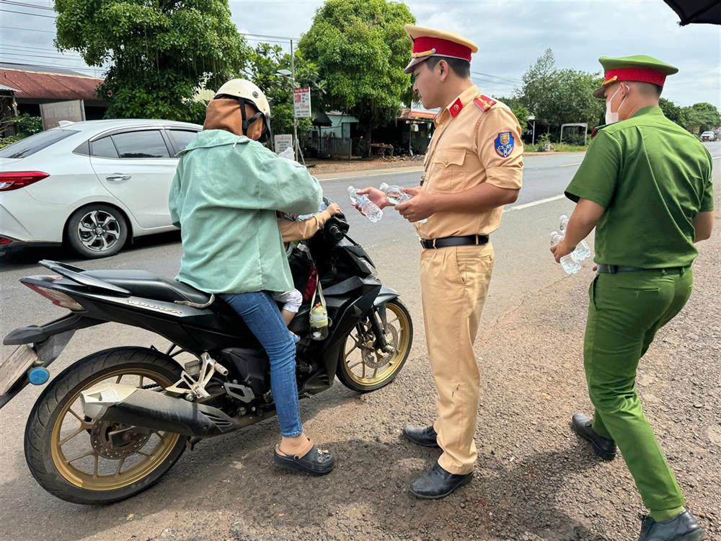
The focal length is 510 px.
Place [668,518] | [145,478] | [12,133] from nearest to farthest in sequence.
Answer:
1. [668,518]
2. [145,478]
3. [12,133]

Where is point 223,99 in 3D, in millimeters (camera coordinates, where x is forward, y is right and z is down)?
(2191, -588, -737)

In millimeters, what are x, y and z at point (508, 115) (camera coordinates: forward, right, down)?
(2131, 620, -650)

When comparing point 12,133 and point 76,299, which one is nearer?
point 76,299

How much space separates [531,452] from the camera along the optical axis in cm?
261

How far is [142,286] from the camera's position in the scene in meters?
2.19

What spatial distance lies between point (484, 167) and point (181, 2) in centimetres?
1730

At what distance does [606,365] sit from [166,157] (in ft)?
20.0

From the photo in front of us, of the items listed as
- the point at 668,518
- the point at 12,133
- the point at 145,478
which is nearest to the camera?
the point at 668,518

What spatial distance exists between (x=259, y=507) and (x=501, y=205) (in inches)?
66.8

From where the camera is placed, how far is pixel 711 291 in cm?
525

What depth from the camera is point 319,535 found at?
81.7 inches

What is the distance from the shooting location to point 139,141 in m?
6.49

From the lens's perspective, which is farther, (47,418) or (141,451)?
(141,451)

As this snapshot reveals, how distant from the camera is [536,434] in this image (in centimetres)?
276

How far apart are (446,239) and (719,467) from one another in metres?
1.75

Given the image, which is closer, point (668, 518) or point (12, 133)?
point (668, 518)

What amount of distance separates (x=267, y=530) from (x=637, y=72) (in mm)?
2389

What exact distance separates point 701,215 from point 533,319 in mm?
2442

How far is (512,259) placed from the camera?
667 centimetres

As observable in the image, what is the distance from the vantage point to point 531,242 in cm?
764

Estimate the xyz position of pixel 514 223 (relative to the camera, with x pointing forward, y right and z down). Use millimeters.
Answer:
(8992, 2717, -821)

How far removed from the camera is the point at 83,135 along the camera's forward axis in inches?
241
